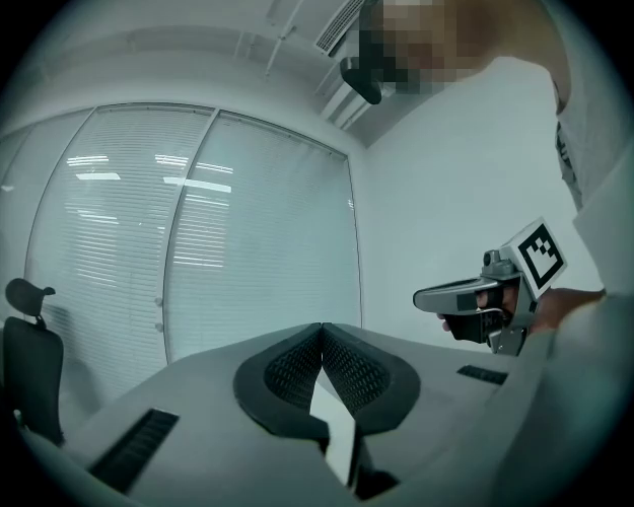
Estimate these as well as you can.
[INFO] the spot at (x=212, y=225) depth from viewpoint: 67 cm
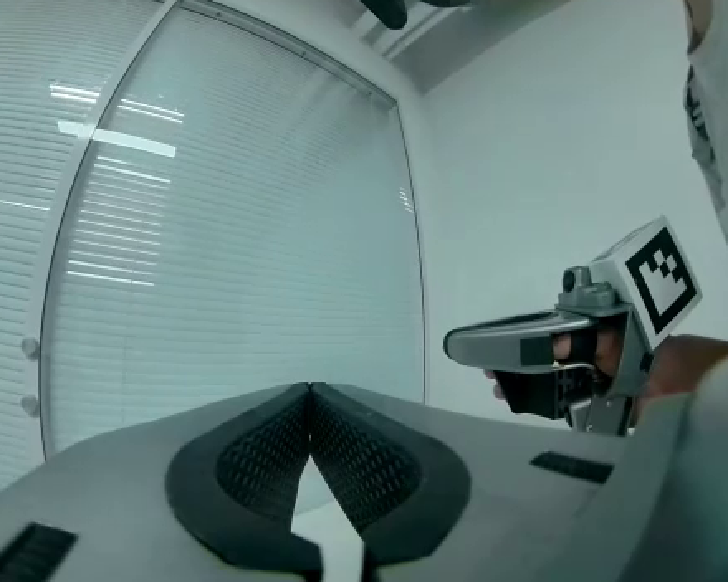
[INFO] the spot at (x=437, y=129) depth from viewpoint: 120 cm
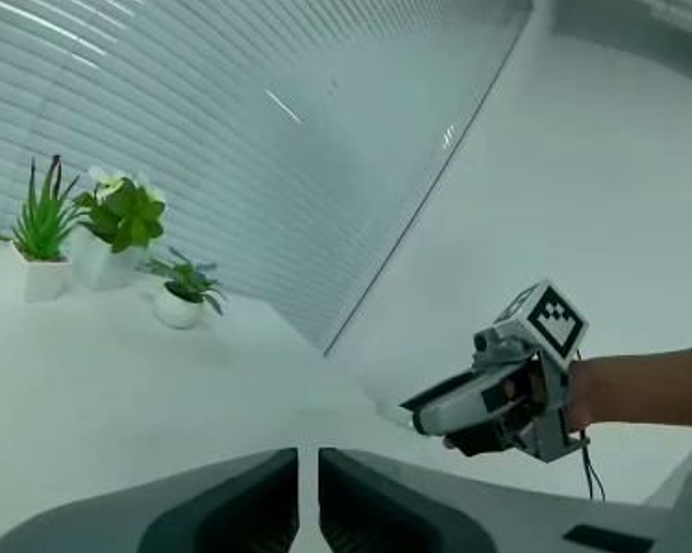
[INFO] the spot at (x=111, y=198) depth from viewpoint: 23 cm
